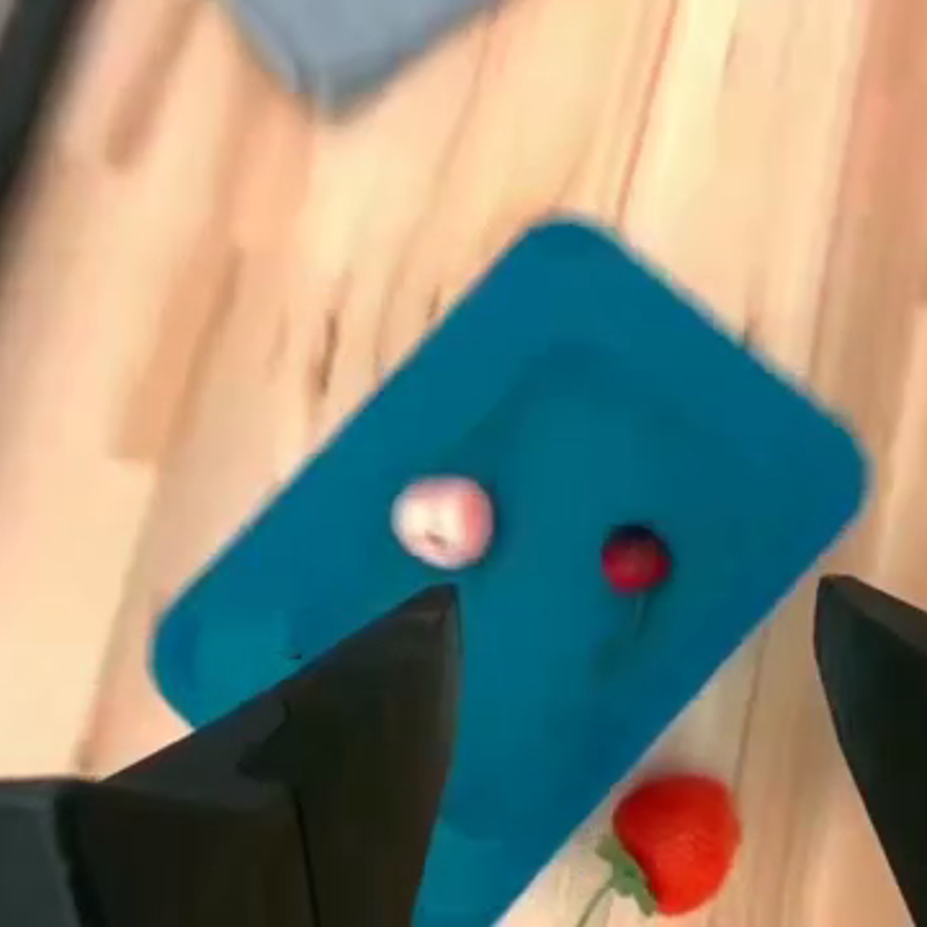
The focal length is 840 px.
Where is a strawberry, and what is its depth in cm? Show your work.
Position in the image: (670, 851)
Edge pixels: (605, 840), (724, 875)
Apparent span = √((724 - 605)² + (875 - 840)²) = 124 px
Physical span ≈ 3.8 cm
Distance = focal length × physical span / apparent span = 840 × 3.8 / 124 = 25.7 cm
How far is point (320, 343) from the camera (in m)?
0.320
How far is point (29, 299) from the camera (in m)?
0.333
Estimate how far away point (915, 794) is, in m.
0.081
